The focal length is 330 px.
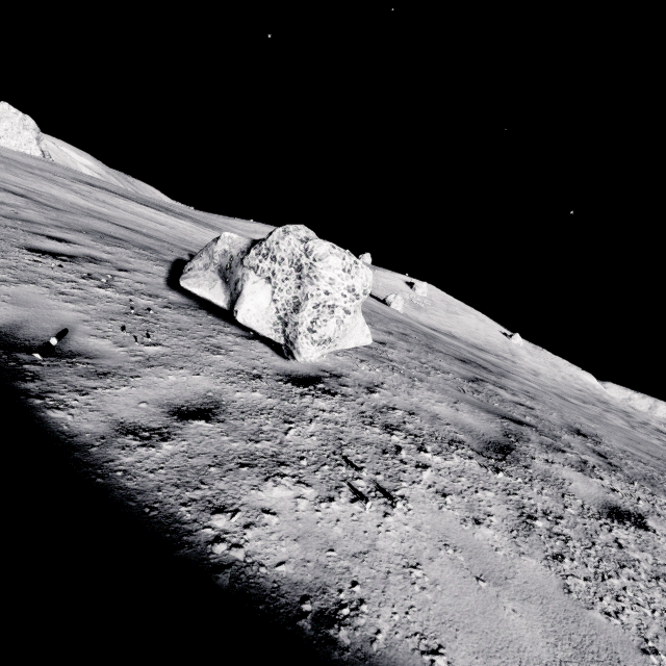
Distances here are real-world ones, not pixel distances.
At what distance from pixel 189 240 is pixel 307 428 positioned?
12.8m

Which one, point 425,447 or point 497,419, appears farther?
point 497,419

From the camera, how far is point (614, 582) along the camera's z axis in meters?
2.15

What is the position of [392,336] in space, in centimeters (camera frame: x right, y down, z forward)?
(165, 10, 918)

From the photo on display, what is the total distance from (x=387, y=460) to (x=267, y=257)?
7.16ft

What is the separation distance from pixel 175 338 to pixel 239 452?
1782 millimetres

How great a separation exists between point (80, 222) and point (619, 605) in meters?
10.2

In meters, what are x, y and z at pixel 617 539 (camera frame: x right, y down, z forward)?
(2.29, 1.66, 2.67)

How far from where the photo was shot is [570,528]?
2.58m

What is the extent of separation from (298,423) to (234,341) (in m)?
1.60

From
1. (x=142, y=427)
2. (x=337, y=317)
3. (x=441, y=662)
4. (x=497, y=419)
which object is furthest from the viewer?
(x=497, y=419)

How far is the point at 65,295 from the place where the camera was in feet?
11.6

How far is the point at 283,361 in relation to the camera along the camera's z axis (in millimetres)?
3777

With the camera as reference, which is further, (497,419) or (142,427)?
(497,419)

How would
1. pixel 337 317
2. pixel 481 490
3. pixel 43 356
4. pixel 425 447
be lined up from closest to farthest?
pixel 43 356 → pixel 481 490 → pixel 425 447 → pixel 337 317

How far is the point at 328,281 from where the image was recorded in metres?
3.14

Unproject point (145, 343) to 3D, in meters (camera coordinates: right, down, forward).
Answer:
(-1.69, 0.10, 3.00)

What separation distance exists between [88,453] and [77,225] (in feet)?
24.1

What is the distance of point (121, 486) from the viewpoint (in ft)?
5.02

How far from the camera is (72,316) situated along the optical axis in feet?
10.0

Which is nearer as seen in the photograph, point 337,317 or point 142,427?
point 142,427

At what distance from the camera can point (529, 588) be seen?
1832 mm

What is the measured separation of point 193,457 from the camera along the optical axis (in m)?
1.87
